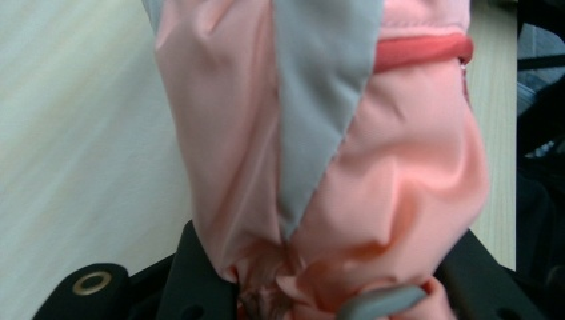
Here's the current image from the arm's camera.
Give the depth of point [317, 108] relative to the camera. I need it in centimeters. roughly 5.7 centimeters
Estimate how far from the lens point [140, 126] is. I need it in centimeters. roughly 17.8 centimeters
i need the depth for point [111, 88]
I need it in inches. roughly 7.2 inches
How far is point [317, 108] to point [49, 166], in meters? roughly 0.169 meters
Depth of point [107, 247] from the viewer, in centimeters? roughly 15.1 centimeters
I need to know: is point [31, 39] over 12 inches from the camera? no
